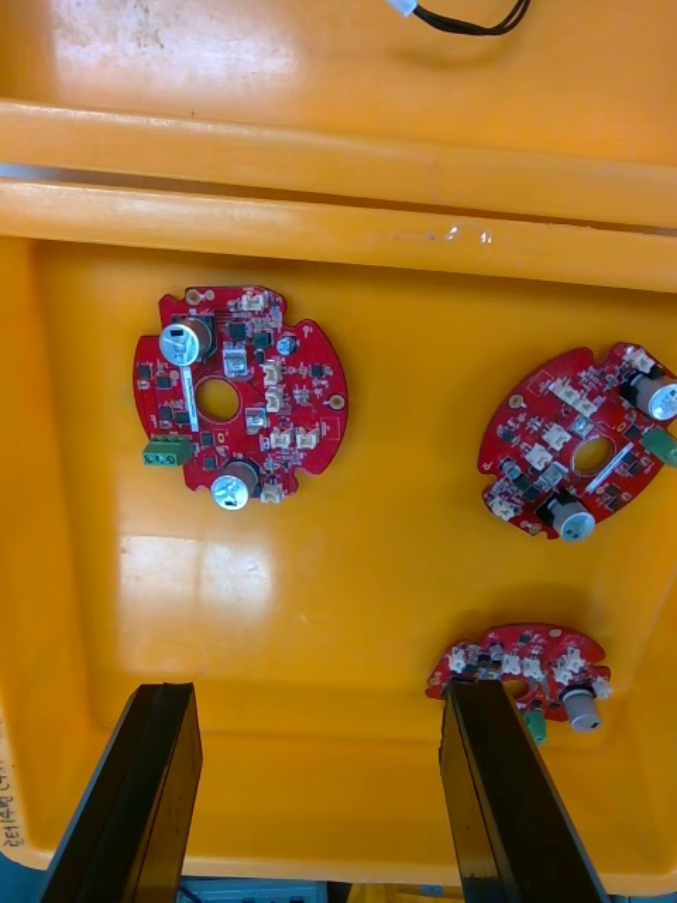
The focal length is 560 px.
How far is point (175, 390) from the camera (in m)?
0.23
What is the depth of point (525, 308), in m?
0.22
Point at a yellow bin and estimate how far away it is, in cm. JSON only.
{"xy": [373, 174], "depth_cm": 14.6}
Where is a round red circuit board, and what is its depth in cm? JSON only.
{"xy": [535, 443], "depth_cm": 23.1}
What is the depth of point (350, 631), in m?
0.29
